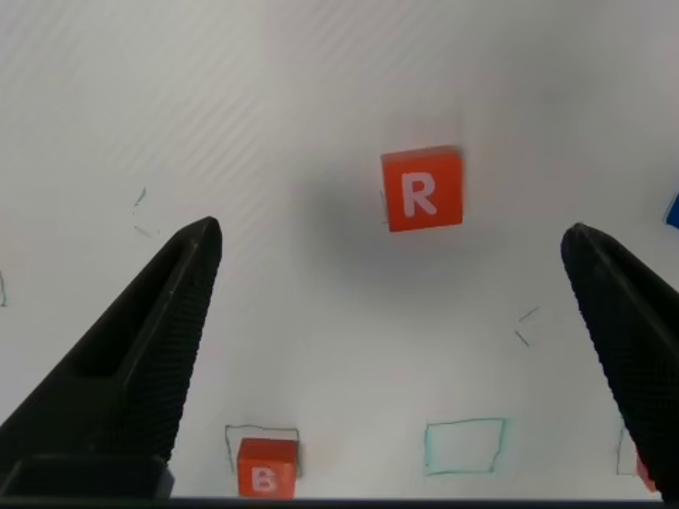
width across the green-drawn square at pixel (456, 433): 0.043m
